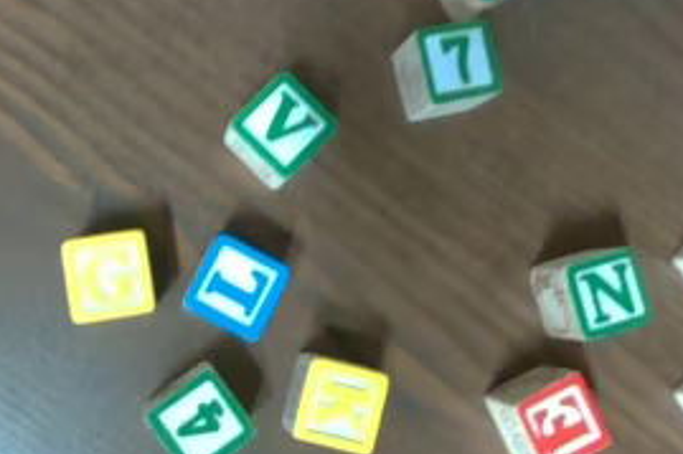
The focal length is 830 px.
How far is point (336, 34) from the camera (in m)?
0.341
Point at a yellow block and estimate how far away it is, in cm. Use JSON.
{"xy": [102, 259], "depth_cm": 29.7}
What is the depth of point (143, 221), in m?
0.329
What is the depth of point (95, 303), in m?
0.296
